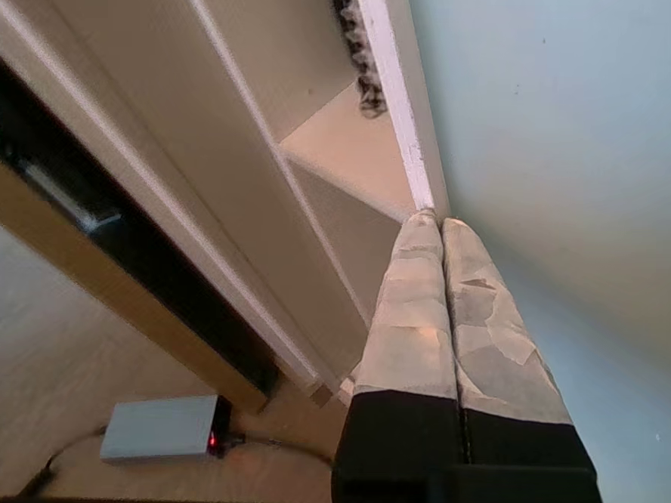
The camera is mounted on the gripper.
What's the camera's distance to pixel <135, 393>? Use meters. 1.02 meters
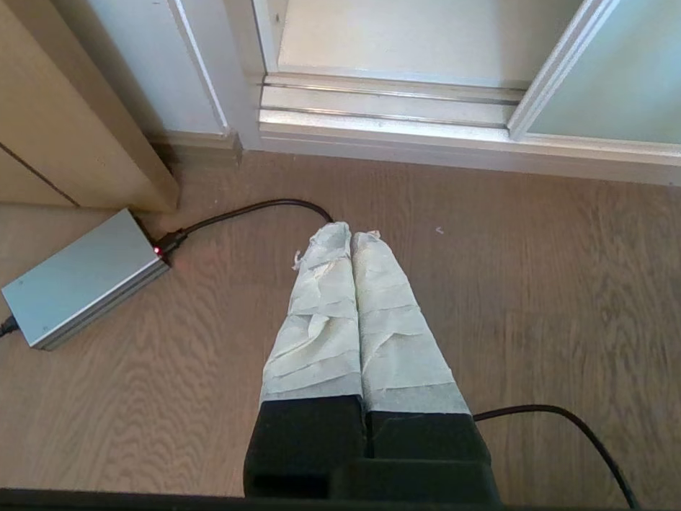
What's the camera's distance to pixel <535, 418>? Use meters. 0.66 meters
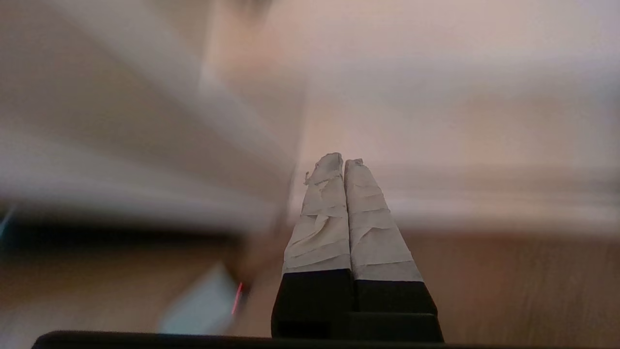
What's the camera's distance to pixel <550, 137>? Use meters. 0.69 meters
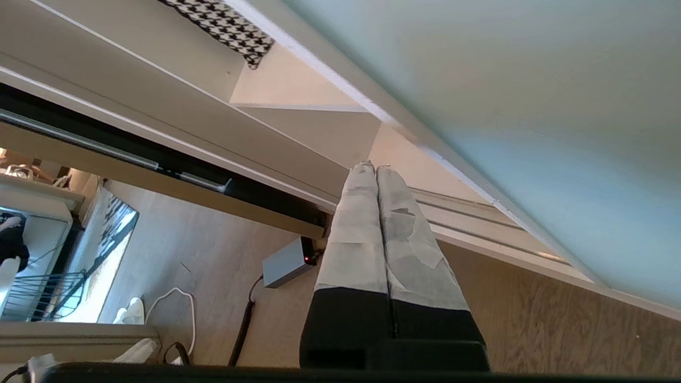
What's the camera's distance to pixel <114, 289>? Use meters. 2.31 meters
